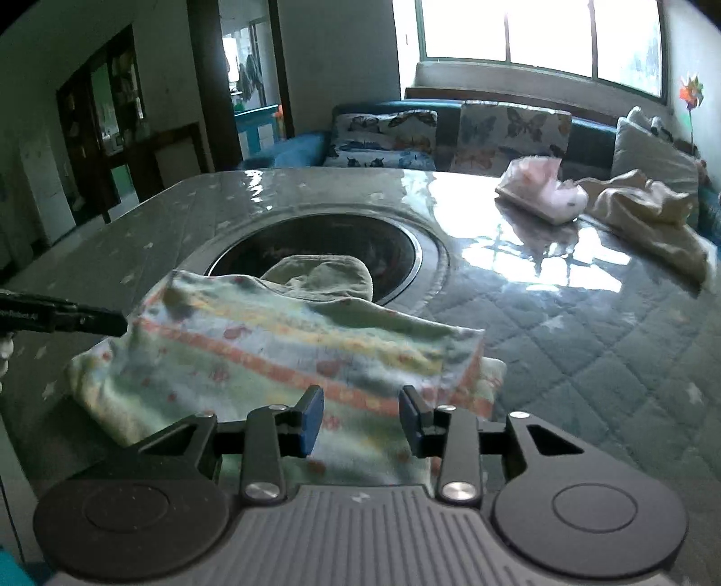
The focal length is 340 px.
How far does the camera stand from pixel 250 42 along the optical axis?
2992mm

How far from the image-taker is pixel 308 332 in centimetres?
23.0

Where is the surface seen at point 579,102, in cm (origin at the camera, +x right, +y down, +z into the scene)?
(157.9, -152.1, 166.8)

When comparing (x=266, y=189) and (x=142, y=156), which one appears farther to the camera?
(x=142, y=156)

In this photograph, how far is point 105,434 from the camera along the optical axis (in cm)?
18.4

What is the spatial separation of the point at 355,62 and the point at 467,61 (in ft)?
3.214

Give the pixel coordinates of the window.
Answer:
[540, 32]

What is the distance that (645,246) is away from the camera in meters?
0.315

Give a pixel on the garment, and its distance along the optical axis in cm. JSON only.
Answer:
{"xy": [288, 355], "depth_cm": 21.2}

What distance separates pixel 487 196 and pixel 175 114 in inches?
118.06

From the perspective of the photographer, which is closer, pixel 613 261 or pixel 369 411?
pixel 369 411

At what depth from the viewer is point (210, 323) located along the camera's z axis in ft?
0.788

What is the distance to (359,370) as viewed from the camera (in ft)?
0.658

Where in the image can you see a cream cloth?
(649, 211)

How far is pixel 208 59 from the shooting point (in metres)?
1.932

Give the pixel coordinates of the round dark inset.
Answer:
[342, 248]

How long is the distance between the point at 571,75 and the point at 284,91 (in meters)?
2.146

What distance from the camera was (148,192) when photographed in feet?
8.799

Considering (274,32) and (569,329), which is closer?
(569,329)

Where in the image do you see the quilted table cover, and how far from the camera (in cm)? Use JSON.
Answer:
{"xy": [586, 360], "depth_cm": 20.5}

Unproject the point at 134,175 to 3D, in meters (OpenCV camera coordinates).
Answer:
(-2.192, -1.317, 2.473)

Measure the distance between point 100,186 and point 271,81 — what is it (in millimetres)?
2688
